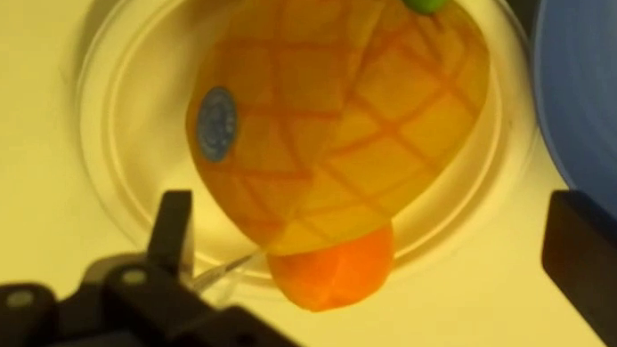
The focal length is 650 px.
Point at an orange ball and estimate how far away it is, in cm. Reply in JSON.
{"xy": [326, 278], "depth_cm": 25.5}
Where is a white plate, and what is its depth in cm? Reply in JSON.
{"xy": [163, 25], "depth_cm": 23.9}
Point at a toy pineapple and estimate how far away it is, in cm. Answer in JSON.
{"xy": [337, 103], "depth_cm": 17.1}
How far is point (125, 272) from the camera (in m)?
0.116
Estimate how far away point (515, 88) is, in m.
0.252
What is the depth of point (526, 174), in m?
0.279
